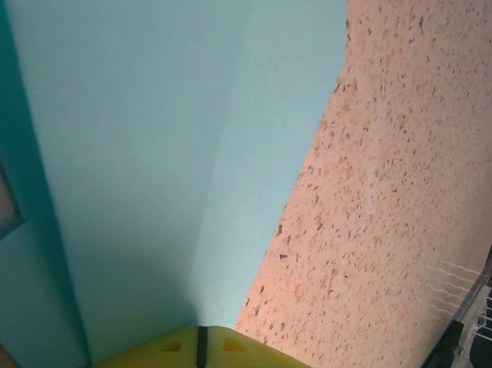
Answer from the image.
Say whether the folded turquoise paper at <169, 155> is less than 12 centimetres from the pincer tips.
Yes.
